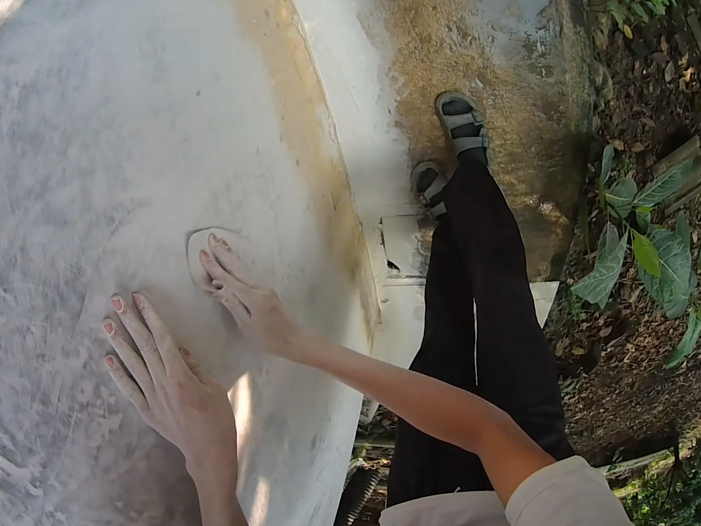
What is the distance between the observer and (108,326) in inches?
7.90

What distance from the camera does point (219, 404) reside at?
0.249 metres

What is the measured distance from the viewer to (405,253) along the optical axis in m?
1.197

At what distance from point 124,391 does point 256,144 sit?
39.6 cm

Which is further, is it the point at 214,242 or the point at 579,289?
the point at 579,289

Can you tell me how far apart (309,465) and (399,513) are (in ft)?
0.870

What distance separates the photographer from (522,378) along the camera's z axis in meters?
0.392

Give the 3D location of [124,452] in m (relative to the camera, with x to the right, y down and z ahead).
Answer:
(-0.200, 0.173, 0.194)

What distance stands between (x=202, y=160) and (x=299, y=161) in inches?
11.75

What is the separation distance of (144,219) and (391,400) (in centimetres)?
32.9

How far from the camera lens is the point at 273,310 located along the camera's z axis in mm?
362

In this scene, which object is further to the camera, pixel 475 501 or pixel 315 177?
pixel 315 177

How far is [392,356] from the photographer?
5.393 ft

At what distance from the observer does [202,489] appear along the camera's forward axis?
226 millimetres

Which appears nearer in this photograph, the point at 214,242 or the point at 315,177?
the point at 214,242

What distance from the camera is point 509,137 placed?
2.630 feet

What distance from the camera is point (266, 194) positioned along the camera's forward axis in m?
0.490

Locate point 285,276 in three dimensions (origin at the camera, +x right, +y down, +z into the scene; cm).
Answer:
(-11.3, 2.4, 54.5)

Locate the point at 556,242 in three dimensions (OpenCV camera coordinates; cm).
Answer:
(76.6, -8.0, 99.8)

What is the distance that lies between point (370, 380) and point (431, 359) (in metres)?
0.254

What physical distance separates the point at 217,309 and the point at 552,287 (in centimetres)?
127.3
